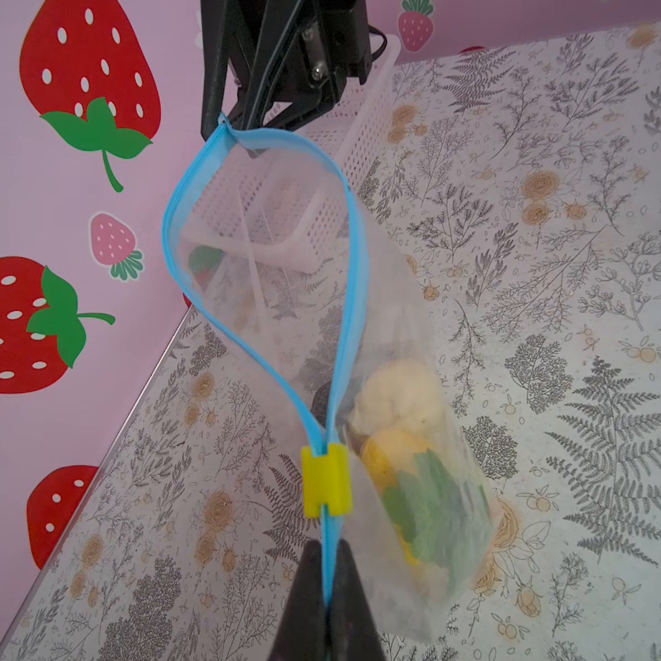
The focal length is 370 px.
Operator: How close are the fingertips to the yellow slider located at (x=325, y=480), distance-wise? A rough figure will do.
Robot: Roughly 1 in.
